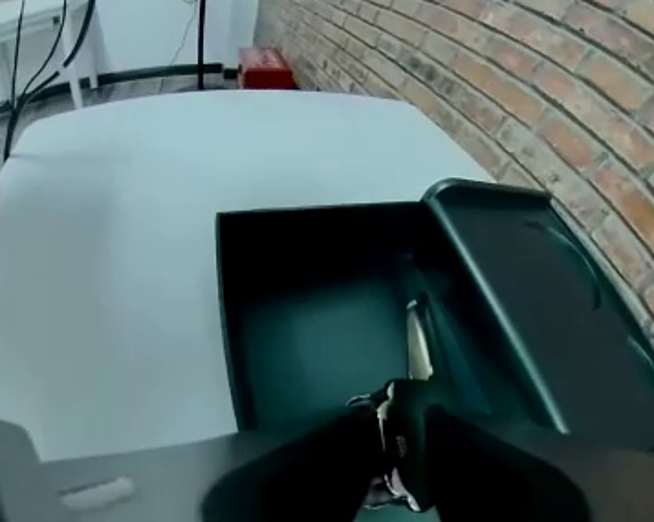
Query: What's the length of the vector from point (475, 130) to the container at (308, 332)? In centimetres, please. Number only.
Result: 52.9
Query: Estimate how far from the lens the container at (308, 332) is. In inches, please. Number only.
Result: 7.1
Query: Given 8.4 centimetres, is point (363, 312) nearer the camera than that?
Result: No.
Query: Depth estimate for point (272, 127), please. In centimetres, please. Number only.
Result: 32.7
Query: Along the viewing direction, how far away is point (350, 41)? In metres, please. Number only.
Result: 0.796
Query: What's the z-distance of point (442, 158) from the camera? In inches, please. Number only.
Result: 14.8
